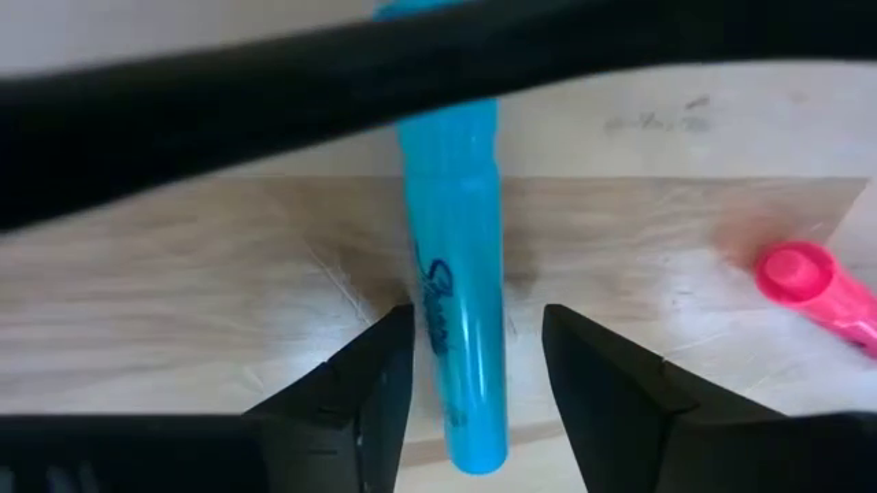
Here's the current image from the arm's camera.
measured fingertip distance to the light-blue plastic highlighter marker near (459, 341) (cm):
1.5
